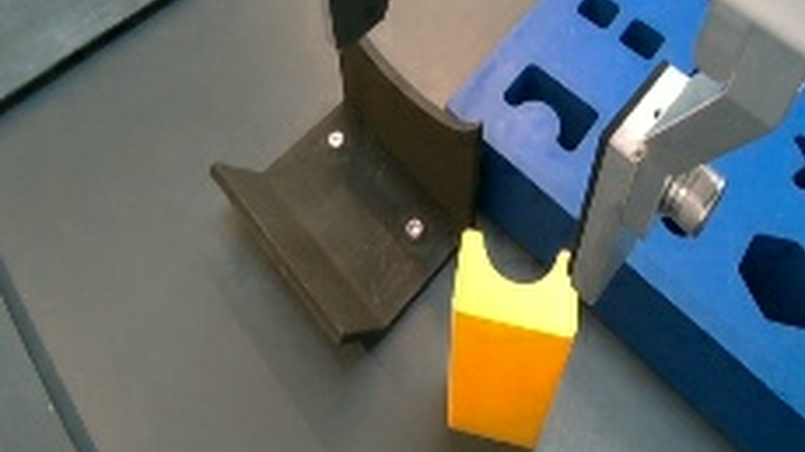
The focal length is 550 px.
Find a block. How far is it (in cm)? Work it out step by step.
Pixel: (512, 345)
Endpoints: (454, 332), (568, 351)
Apparent span = √((568 - 454)² + (351 - 332)²) = 116 px
Actual span ≈ 4.5 cm
Distance = focal length × actual span / apparent span = 550 × 4.5 / 116 = 21.3 cm
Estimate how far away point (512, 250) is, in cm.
33.8
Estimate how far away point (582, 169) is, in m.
0.301
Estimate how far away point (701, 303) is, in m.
0.266
